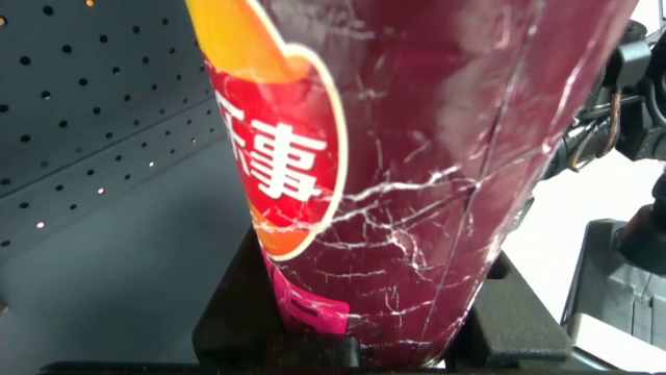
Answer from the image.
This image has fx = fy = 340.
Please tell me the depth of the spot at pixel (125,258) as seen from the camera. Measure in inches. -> The depth is 10.1 inches.
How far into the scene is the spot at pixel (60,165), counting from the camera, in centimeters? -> Estimated at 23.6 centimeters.
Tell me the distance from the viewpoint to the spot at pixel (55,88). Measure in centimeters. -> Roughly 21.0 centimeters from the viewpoint.
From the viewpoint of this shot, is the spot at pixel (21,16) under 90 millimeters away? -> nope
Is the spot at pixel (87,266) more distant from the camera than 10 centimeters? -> yep
